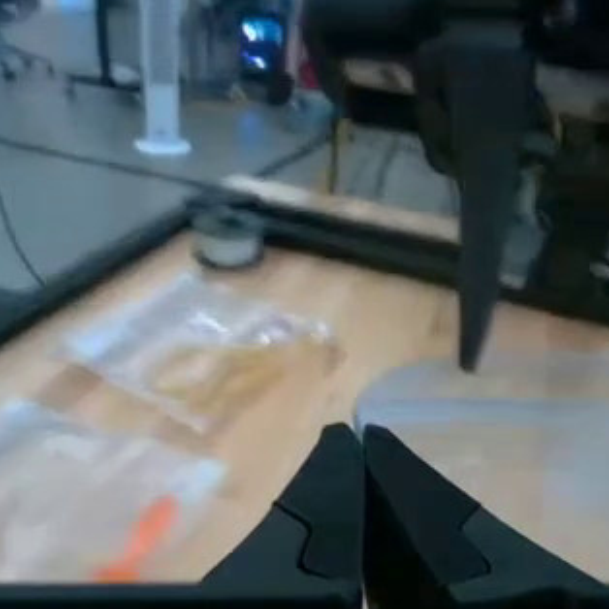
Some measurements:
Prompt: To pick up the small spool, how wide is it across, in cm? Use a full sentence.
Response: The real width of the small spool is roughly 6.3 centimetres.

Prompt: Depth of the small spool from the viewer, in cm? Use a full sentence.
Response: Judging by eye, the small spool is 57.9 centimetres from the camera.

